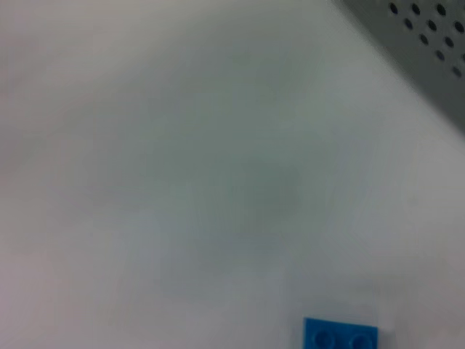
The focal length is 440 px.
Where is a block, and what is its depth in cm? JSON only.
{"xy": [341, 336], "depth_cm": 19.7}
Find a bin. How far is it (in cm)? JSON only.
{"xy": [426, 40], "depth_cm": 19.3}
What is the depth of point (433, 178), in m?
0.221
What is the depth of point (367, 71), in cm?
24.0
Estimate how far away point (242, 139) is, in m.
0.235
